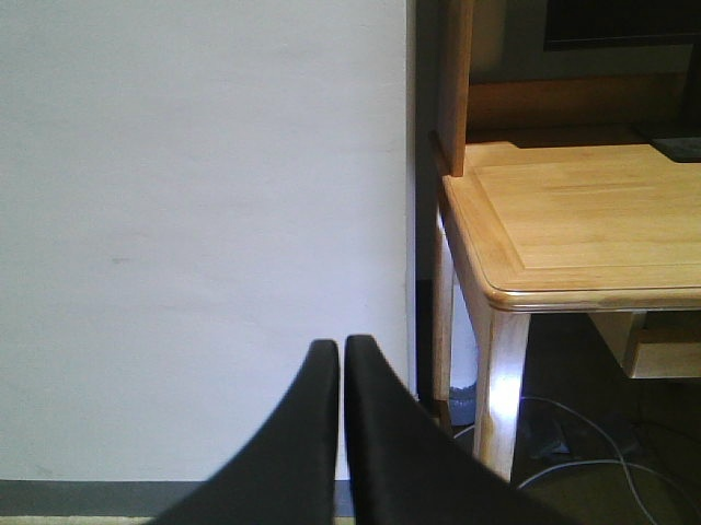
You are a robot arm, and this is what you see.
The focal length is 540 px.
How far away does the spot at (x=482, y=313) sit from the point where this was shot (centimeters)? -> 55.3 cm.
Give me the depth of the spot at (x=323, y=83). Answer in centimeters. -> 70.1 cm.
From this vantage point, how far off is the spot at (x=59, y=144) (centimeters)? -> 74.9 cm.
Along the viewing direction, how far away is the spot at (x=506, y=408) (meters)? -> 0.591 m.
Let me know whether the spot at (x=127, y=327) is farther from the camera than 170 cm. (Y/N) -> N.
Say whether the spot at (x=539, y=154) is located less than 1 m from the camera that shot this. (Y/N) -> Y.
